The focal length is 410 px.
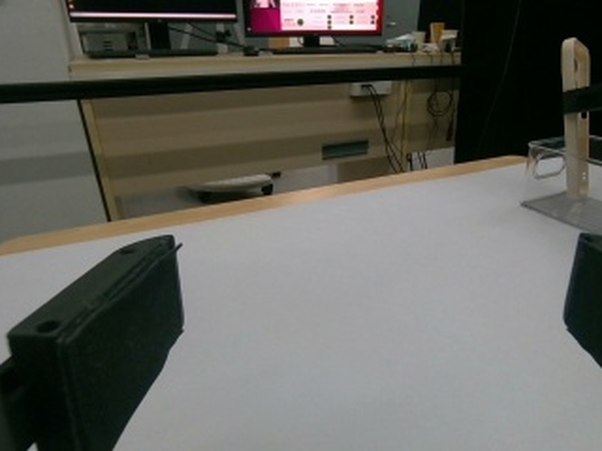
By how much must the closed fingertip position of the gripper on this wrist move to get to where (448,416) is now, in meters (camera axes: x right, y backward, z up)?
(0.060, -0.094, -0.092)

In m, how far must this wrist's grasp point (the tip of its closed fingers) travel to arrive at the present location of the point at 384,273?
0.234

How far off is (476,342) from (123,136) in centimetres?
133.6

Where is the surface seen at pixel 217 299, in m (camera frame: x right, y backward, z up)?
(-0.063, -0.314, -0.056)

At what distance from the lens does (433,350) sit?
25.2 centimetres

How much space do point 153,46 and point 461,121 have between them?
50.06 inches

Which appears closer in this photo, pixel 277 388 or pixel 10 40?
pixel 277 388

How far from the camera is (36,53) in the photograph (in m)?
1.145

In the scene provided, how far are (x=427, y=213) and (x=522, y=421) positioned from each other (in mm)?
277

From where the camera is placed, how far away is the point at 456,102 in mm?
1719

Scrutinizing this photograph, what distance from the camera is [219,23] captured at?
5.445 feet

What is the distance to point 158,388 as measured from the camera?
0.777 feet

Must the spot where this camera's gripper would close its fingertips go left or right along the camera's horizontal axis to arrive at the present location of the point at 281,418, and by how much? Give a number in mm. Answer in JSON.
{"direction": "left", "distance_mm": 27}

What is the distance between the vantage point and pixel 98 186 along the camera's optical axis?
1.350 meters

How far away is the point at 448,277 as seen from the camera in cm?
32.7

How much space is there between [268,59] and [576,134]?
118.3cm

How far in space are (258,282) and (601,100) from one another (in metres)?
0.361

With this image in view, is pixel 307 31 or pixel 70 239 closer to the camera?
pixel 70 239

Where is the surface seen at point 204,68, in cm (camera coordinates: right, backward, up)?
(-30.6, -131.8, 50.0)

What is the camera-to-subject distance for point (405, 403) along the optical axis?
21.6 centimetres

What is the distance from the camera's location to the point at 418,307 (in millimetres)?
293

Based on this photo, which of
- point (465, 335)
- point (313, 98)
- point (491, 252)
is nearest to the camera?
point (465, 335)

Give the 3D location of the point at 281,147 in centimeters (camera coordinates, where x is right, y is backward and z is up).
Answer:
(-7.2, -156.0, 29.7)

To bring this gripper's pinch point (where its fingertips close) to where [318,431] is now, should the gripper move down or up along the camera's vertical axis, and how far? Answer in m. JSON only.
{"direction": "down", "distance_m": 0.096}

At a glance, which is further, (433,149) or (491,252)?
(433,149)

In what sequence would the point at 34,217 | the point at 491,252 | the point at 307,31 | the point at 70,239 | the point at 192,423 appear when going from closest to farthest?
the point at 192,423 → the point at 491,252 → the point at 70,239 → the point at 34,217 → the point at 307,31

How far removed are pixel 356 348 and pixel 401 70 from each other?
119.7cm
